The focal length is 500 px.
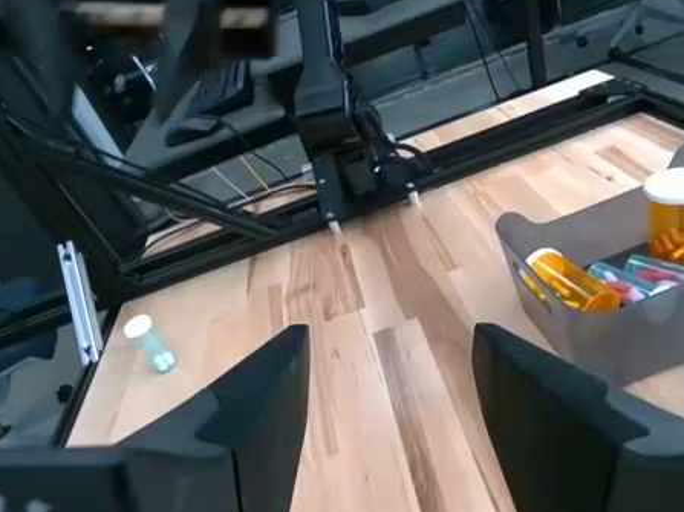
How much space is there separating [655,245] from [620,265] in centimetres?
3.1

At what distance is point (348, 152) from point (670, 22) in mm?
3438

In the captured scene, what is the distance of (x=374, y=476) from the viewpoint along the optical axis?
0.346 m

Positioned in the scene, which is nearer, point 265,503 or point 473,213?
point 265,503

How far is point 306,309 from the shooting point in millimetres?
528

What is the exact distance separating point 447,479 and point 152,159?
83.8 centimetres

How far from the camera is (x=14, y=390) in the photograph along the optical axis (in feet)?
4.491

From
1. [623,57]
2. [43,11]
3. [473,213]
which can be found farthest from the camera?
[623,57]

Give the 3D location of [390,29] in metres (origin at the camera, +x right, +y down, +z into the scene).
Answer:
(0.091, -0.421, 0.916)

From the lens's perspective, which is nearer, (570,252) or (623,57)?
(570,252)

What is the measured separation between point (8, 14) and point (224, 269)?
423mm

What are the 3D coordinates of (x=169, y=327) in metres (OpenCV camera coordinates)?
(-0.205, 0.085, 0.592)

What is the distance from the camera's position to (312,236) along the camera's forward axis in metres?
0.653

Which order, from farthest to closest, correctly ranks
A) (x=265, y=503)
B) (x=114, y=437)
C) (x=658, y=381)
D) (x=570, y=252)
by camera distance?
1. (x=114, y=437)
2. (x=570, y=252)
3. (x=658, y=381)
4. (x=265, y=503)

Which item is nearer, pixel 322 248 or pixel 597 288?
pixel 597 288

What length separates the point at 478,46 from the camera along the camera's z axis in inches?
139.24

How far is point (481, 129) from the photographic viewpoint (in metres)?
0.729

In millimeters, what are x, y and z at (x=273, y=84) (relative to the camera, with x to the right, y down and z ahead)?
(-131, -327, 947)

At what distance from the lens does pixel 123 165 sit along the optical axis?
63.7 centimetres

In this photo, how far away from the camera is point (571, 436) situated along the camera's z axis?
0.217 feet

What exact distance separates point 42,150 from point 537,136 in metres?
0.597

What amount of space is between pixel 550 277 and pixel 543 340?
0.164 ft

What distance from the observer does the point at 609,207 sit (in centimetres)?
41.1
